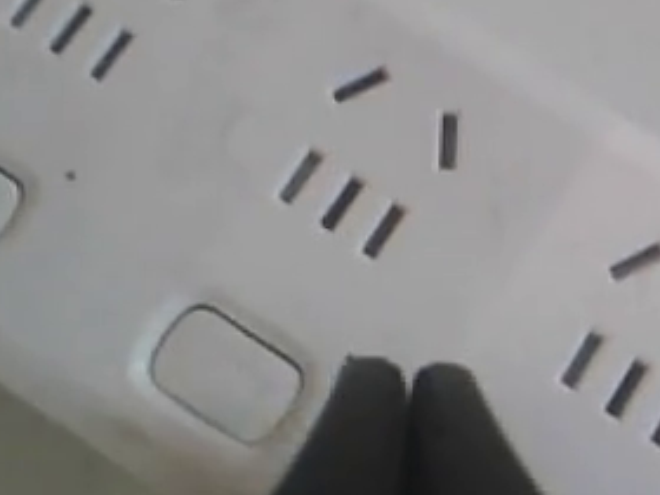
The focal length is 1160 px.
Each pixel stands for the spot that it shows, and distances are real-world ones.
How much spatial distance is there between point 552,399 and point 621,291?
0.015 meters

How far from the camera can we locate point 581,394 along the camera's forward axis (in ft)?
0.431

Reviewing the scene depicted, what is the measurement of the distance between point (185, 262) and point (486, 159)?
38 millimetres

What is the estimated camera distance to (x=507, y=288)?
0.135 meters

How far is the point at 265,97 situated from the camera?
14.2 centimetres

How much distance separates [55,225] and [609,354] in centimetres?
6.7

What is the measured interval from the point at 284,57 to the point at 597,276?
47 millimetres

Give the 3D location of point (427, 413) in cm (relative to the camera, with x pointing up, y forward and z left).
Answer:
(-1.6, 11.1, -0.9)

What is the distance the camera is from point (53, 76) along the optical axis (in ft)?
0.473

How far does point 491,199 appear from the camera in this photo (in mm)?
137

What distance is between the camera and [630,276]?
134 millimetres

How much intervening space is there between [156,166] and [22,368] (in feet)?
0.092

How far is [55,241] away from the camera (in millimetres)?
140

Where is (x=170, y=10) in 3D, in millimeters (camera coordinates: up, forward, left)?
(29, 145, 20)

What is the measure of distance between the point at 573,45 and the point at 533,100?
0.138 feet

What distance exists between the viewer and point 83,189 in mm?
141

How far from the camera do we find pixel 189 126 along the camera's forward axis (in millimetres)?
142

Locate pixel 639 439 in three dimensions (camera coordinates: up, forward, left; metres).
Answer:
(-0.022, 0.130, -0.035)
